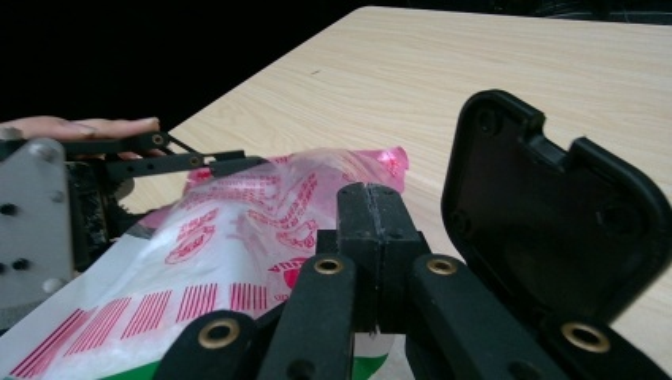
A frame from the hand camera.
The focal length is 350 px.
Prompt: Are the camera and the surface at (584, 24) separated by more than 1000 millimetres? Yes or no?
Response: no

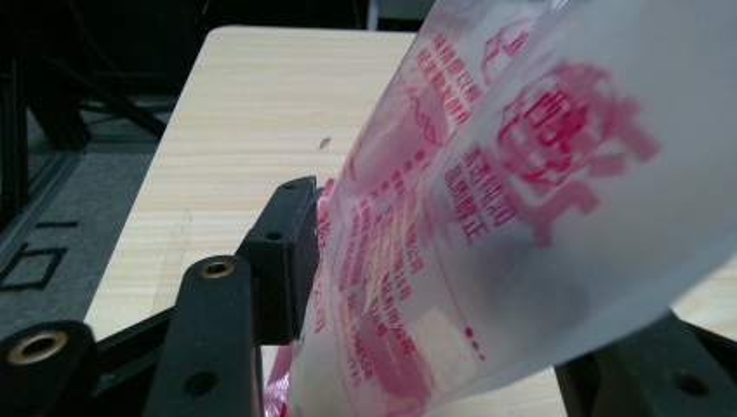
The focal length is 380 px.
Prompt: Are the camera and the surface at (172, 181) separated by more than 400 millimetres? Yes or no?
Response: no

